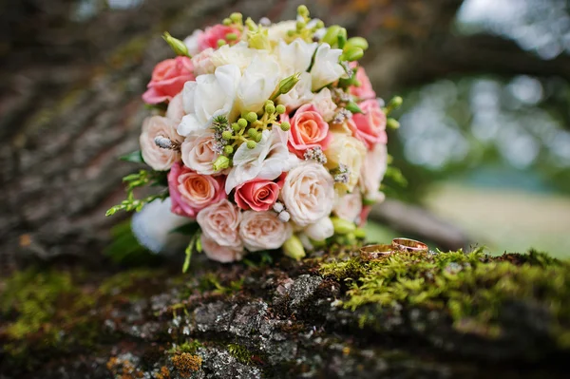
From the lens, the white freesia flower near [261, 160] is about 40 centimeters away.
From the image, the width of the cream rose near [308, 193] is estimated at 5 centimeters.
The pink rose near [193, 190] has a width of 4 centimeters.
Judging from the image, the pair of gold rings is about 5 centimeters long.
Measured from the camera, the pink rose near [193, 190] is 42 centimeters away.
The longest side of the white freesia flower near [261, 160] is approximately 5 centimeters.
